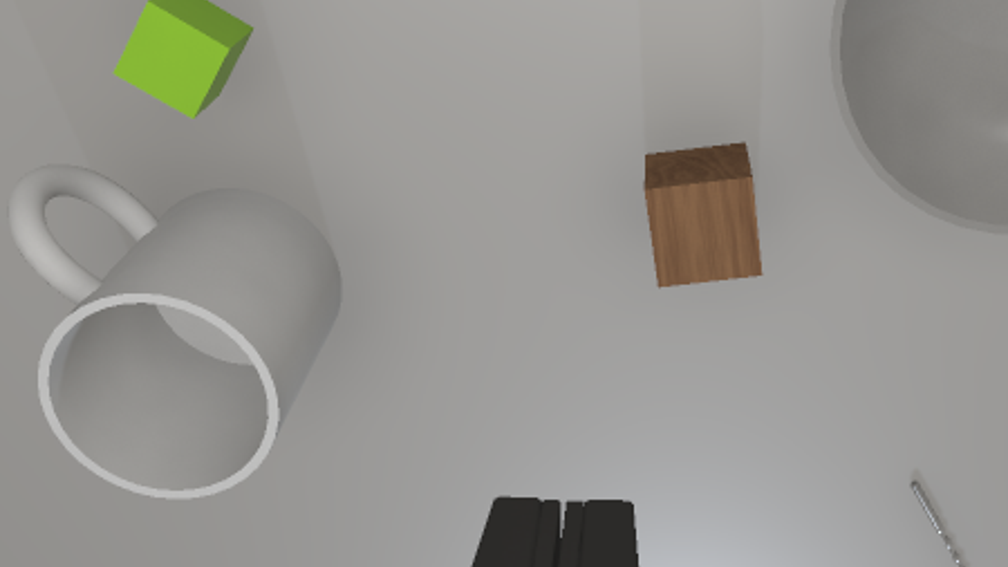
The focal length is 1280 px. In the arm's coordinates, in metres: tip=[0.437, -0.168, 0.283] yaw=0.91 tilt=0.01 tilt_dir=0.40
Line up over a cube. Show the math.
Cube: at (702, 214)
Going straight down, the gripper lands at: (617, 50)
Offset right in the picture ≈ 0.029 m
Offset up in the picture ≈ -0.042 m
Picture right, in the arm's axes = (cos(yaw), sin(yaw)) = (cos(0.91), sin(0.91)) = (0.614, 0.790)
Picture up, in the arm's axes = (-sin(yaw), cos(yaw)) = (-0.790, 0.614)
Move = offset right · picture right + offset up · picture up = 0.029 · (0.614, 0.790) + (-0.042) · (-0.790, 0.614) = (0.051, -0.003) m
New position = tip + move = (0.437, -0.168) + (0.051, -0.003) = (0.488, -0.171) m
Distance to move = √(0.051² + (-0.003)²) = 0.051 m
Lined up before moving (within 0.02 m)? 0.051 ≥ 0.02, so no
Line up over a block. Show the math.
Block: at (182, 50)
Going straight down, the gripper lands at: (617, 50)
Offset right in the picture ≈ -0.132 m
Offset up in the picture ≈ 0.002 m
Picture right, in the arm's axes = (cos(yaw), sin(yaw)) = (cos(0.91), sin(0.91)) = (0.614, 0.790)
Picture up, in the arm's axes = (-sin(yaw), cos(yaw)) = (-0.790, 0.614)
Move = offset right · picture right + offset up · picture up = -0.132 · (0.614, 0.790) + 0.002 · (-0.790, 0.614) = (-0.083, -0.103) m
New position = tip + move = (0.437, -0.168) + (-0.083, -0.103) = (0.354, -0.271) m
Distance to move = √((-0.083)² + (-0.103)²) = 0.132 m
Lined up before moving (within 0.02 m)? 0.132 ≥ 0.02, so no
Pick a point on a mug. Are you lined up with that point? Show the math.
Mug: at (173, 366)
Going straight down, the gripper lands at: (617, 50)
Offset right in the picture ≈ -0.151 m
Offset up in the picture ≈ -0.112 m
Picture right, in the arm's axes = (cos(yaw), sin(yaw)) = (cos(0.91), sin(0.91)) = (0.614, 0.790)
Picture up, in the arm's axes = (-sin(yaw), cos(yaw)) = (-0.790, 0.614)
Move = offset right · picture right + offset up · picture up = -0.151 · (0.614, 0.790) + (-0.112) · (-0.790, 0.614) = (-0.004, -0.188) m
New position = tip + move = (0.437, -0.168) + (-0.004, -0.188) = (0.433, -0.356) m
Distance to move = √((-0.004)² + (-0.188)²) = 0.188 m
Lined up (within 0.02 m)? 0.188 ≥ 0.02, so no
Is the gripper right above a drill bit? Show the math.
Drill bit: at (937, 523)
Going straight down, the gripper lands at: (617, 50)
Offset right in the picture ≈ 0.129 m
Offset up in the picture ≈ -0.180 m
Picture right, in the arm's axes = (cos(yaw), sin(yaw)) = (cos(0.91), sin(0.91)) = (0.614, 0.790)
Picture up, in the arm's axes = (-sin(yaw), cos(yaw)) = (-0.790, 0.614)
Move = offset right · picture right + offset up · picture up = 0.129 · (0.614, 0.790) + (-0.180) · (-0.790, 0.614) = (0.221, -0.009) m
New position = tip + move = (0.437, -0.168) + (0.221, -0.009) = (0.658, -0.177) m
Distance to move = √(0.221² + (-0.009)²) = 0.221 m
Lined up (within 0.02 m)? 0.221 ≥ 0.02, so no
